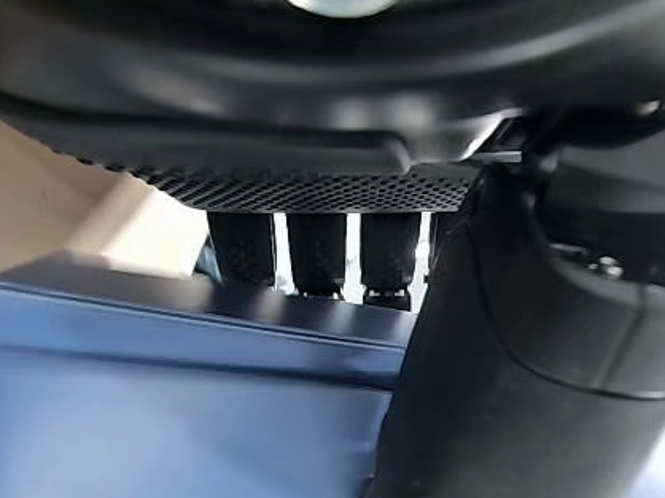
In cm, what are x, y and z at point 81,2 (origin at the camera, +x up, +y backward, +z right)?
(2.3, -5.2, -2.4)

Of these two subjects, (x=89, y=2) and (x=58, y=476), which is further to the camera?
(x=58, y=476)

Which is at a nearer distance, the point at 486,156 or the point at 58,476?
the point at 486,156

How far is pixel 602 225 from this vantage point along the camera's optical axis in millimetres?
56

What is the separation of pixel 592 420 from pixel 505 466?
0.01m

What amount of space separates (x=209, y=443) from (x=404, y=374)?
0.06 metres

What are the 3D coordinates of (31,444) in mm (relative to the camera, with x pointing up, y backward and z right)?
(-45, -110, -68)

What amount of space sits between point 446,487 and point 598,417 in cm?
2.6

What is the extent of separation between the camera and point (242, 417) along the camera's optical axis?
10.5 cm

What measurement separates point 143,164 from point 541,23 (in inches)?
2.00

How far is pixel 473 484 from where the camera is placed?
0.224 ft

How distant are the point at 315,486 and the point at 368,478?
1.3 cm

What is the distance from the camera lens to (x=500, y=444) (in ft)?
0.21

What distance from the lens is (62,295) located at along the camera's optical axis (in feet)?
0.32

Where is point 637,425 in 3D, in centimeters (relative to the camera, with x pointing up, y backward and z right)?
(-2.2, -5.7, 3.9)

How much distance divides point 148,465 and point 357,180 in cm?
8.3

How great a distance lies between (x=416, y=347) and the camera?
0.07 m

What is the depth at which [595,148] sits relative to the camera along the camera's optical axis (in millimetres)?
55

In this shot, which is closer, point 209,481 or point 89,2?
point 89,2

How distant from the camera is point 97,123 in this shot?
62mm

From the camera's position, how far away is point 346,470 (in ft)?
0.35
